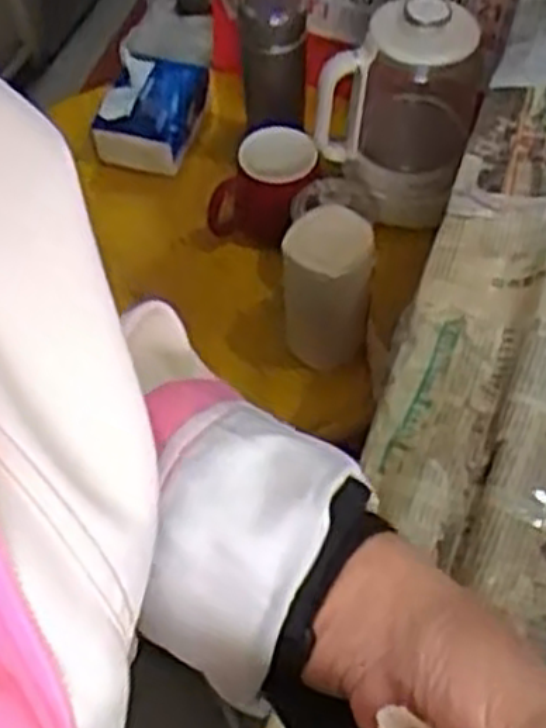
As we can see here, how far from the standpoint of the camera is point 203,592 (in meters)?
0.363

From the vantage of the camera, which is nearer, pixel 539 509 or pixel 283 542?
pixel 283 542

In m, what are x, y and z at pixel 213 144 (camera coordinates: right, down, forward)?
(-0.068, -0.247, 1.193)

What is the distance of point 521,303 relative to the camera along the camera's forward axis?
694 millimetres

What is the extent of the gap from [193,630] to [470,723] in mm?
114

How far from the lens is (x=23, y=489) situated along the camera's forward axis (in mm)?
271

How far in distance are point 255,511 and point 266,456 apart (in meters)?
0.020

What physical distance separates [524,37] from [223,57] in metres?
0.472

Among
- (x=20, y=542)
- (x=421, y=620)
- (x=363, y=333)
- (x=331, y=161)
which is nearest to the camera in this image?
(x=20, y=542)

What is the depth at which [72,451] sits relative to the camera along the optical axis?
0.287 meters

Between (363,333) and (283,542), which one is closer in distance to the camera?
(283,542)

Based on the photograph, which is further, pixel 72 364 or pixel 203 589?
pixel 203 589

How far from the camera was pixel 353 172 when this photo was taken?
109.6 centimetres

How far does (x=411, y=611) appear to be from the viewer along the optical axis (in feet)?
1.091

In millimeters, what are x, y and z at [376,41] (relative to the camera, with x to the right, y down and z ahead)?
(94, -293, 971)

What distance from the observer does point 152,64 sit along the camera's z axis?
117.6 centimetres

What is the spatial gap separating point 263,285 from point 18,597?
2.840ft

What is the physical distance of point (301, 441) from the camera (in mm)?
377

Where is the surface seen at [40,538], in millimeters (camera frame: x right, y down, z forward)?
(-62, 46, 273)

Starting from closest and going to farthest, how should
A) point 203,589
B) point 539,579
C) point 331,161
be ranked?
point 203,589, point 539,579, point 331,161

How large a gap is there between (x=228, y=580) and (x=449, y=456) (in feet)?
0.975

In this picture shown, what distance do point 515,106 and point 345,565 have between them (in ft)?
1.768

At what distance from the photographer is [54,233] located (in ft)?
0.926
